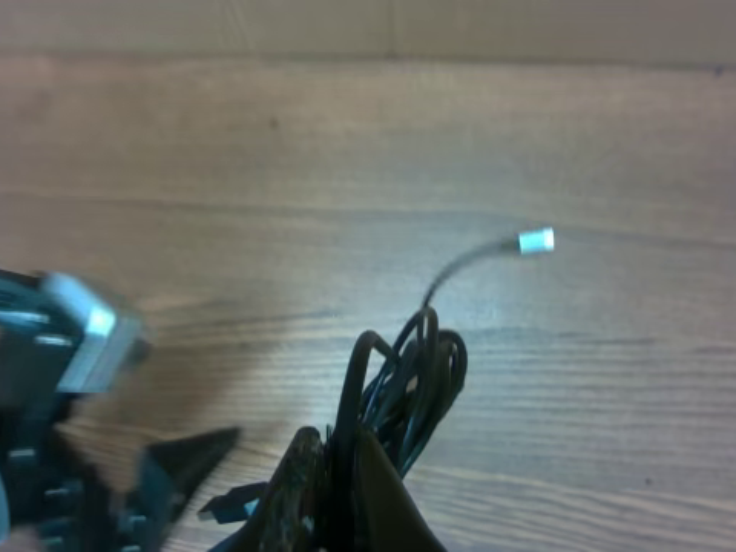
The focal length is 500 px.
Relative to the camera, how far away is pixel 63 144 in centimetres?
50.0

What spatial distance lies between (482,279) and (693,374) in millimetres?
181

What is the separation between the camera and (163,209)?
1.554 feet

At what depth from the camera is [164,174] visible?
19.01 inches

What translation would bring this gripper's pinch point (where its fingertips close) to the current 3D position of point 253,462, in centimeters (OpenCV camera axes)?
(-9.2, 12.1, 31.8)

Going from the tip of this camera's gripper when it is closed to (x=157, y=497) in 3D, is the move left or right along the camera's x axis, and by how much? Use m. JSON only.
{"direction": "left", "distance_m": 0.093}

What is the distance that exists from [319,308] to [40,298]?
0.254m

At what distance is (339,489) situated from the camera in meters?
0.075

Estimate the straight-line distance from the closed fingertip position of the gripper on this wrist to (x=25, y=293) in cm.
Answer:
18.4

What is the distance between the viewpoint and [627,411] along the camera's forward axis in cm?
40.1

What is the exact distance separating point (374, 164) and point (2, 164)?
390 mm

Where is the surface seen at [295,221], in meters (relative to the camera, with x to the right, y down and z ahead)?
(-0.068, -0.051, 0.460)

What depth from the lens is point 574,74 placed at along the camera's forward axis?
1.553ft

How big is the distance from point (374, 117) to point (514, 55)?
5.66 inches

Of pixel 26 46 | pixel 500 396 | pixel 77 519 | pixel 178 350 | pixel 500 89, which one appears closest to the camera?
pixel 77 519

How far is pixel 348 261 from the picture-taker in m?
0.447

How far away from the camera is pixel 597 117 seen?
462mm

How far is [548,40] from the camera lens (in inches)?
17.78

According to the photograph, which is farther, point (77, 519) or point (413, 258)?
point (413, 258)

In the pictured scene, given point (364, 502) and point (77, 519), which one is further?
point (77, 519)

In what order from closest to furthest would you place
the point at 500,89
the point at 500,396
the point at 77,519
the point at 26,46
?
the point at 77,519, the point at 500,396, the point at 500,89, the point at 26,46

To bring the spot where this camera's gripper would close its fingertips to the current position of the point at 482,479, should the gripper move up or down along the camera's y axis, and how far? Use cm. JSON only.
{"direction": "down", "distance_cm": 12.7}

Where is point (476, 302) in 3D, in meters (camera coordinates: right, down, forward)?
(0.092, 0.023, 0.430)

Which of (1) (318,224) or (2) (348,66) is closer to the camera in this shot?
(1) (318,224)

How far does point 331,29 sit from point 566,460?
1.398ft

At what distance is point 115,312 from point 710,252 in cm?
45.3

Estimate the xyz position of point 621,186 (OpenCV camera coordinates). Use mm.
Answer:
(223, -79, 445)
